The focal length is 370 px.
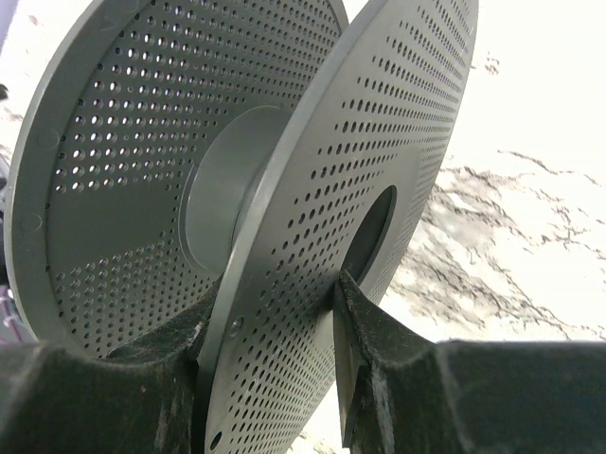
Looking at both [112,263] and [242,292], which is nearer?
[242,292]

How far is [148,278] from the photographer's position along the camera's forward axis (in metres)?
0.139

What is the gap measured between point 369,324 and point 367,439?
25 millimetres

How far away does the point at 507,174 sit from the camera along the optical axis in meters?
0.239

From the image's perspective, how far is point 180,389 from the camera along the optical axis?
63mm

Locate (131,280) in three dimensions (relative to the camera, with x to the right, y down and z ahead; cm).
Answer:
(-6.3, 1.8, 13.4)

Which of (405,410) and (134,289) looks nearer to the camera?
(405,410)

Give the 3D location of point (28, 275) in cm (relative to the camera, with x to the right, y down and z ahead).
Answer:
(-8.1, 1.3, 10.7)

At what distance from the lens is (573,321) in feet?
0.741

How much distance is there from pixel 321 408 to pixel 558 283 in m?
0.197

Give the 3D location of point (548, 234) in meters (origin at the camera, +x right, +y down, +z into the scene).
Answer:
(0.152, 0.003, 0.230)

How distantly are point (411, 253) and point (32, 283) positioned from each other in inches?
8.74

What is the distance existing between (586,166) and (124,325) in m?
0.262

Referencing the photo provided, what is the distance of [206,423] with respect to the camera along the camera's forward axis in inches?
3.02

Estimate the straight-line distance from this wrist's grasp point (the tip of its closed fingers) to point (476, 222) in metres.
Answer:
0.158

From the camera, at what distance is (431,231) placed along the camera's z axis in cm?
26.1

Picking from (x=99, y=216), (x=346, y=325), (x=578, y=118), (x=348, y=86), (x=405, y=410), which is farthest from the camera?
(x=578, y=118)

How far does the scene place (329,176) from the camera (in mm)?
76

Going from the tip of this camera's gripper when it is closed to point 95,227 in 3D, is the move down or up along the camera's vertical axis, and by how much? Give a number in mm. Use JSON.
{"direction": "up", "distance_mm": 20}

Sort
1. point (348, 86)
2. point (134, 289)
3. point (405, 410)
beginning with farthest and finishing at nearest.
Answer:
point (134, 289) > point (348, 86) > point (405, 410)

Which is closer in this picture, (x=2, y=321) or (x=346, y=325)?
(x=346, y=325)

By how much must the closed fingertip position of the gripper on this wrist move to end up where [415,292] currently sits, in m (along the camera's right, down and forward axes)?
(0.085, 0.026, 0.118)

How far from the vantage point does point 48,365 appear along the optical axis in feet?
0.119

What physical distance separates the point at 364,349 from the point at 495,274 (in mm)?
208

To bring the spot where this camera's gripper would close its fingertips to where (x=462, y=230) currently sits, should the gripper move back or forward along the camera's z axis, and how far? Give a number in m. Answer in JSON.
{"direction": "forward", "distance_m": 0.103}

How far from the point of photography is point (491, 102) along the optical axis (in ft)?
0.794
